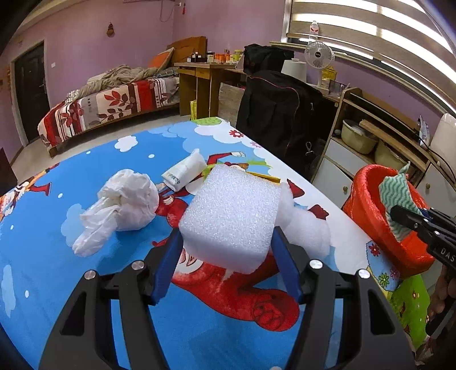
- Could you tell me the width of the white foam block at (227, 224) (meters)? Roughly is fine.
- Best guess: 0.06 meters.
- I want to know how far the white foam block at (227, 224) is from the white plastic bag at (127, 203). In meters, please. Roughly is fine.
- About 0.12 meters, straight-line.
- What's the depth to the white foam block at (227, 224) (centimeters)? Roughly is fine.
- 11 centimeters or so.
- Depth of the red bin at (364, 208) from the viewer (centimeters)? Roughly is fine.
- 22 centimeters from the camera.
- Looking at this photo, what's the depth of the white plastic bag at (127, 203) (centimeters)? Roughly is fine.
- I'd estimate 17 centimeters.
